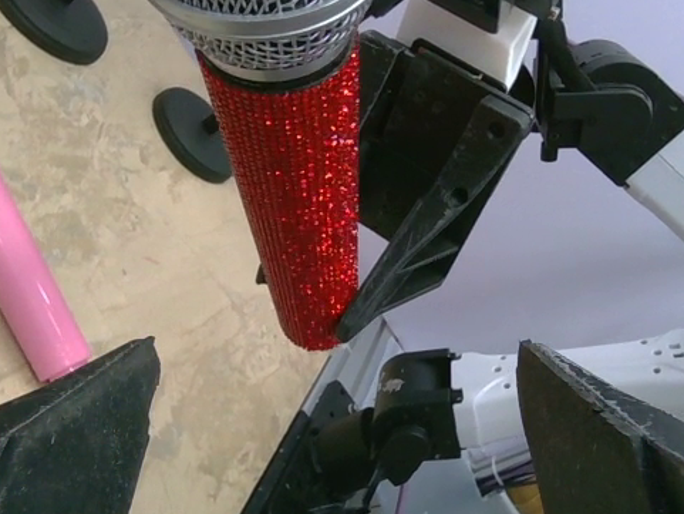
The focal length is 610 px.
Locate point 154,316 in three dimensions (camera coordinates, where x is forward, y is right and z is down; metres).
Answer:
(0.478, -0.144, 0.046)

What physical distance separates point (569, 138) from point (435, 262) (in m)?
0.119

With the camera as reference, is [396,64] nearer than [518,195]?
Yes

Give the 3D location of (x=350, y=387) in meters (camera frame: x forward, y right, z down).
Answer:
(0.668, 0.010, 0.142)

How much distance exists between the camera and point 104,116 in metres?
0.544

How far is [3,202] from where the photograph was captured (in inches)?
14.46

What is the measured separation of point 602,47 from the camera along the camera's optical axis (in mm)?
354

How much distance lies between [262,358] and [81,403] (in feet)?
1.518

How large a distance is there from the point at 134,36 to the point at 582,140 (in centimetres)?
50.0

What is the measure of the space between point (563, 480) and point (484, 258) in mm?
660

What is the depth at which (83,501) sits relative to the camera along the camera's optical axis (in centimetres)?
11.0

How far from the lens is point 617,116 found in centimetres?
32.5

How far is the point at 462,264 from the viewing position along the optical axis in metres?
0.767

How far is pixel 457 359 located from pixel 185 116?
366mm

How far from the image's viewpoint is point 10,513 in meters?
0.088

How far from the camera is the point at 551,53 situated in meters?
0.325

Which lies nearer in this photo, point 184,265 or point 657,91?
point 657,91

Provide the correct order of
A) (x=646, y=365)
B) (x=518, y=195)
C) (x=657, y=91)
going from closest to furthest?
(x=657, y=91), (x=646, y=365), (x=518, y=195)

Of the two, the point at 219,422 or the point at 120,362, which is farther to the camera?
the point at 219,422

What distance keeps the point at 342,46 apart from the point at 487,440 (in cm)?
39.9

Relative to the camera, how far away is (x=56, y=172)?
1.521 feet

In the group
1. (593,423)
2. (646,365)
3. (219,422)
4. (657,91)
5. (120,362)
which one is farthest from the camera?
(219,422)

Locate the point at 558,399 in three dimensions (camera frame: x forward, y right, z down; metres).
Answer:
(0.117, 0.042, 0.028)
